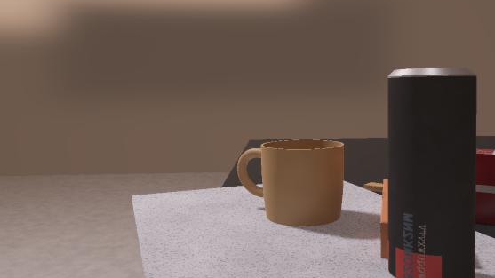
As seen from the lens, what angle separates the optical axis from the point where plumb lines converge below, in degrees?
approx. 84°
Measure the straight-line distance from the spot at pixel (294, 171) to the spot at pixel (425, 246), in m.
approx. 0.158 m
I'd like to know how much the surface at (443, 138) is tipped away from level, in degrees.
approx. 90°
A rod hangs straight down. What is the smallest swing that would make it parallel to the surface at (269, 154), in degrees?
approx. 0°
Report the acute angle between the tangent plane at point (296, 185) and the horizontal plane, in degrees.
approx. 88°
